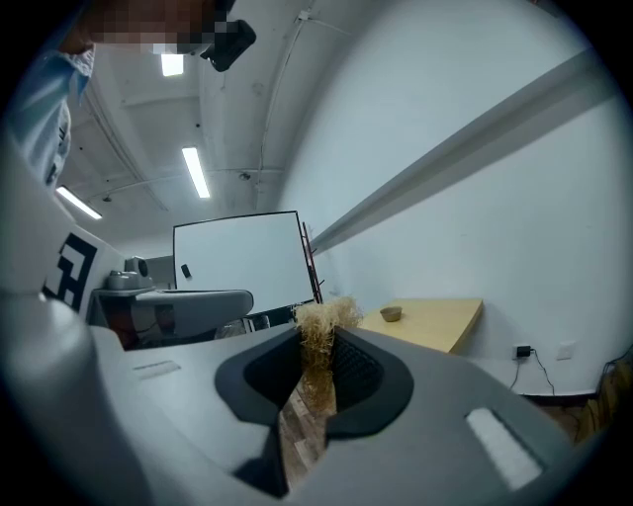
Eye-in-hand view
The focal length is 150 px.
Question: Locate the table and estimate the distance from the camera (meters).
Answer: (435, 325), 0.48 m

Question: Find the small bowl. Give the pixel, then the depth in meters.
Answer: (393, 315), 0.65 m

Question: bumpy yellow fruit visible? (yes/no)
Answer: No

